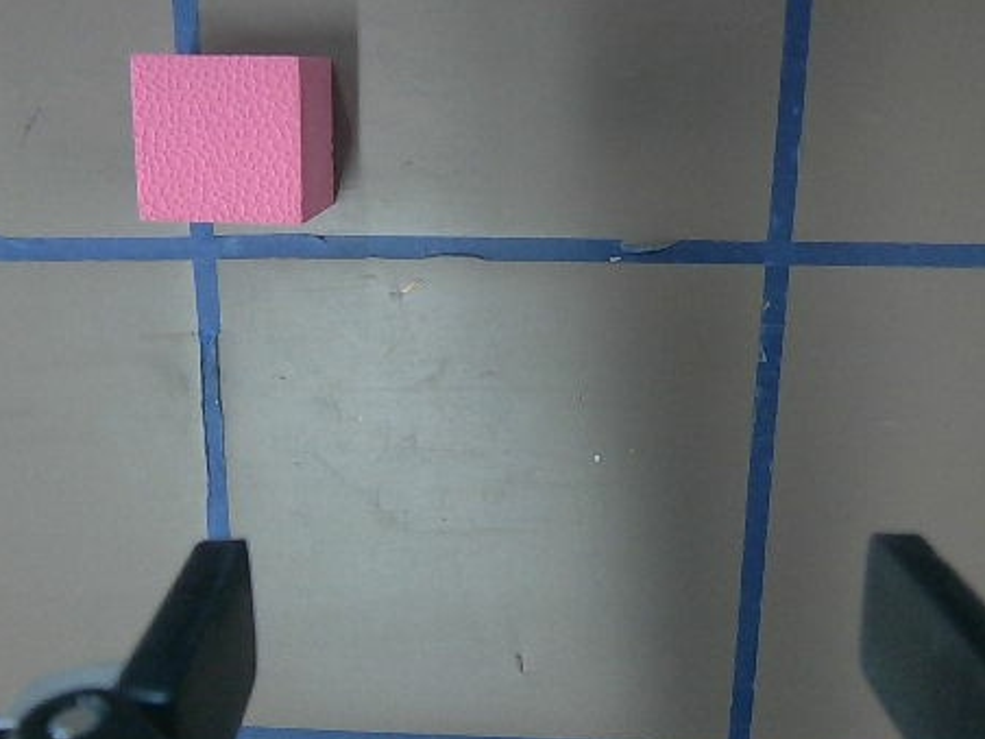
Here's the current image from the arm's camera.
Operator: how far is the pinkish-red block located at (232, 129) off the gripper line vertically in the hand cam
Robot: Go 58 millimetres up.
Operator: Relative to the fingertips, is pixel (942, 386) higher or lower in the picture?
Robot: Pixel (942, 386) is higher in the picture.
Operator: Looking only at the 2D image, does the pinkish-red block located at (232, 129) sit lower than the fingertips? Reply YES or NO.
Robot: NO.
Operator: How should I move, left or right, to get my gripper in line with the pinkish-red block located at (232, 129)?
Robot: Left, judging by the image.
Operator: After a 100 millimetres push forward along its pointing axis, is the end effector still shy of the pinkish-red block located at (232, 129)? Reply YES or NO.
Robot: YES.
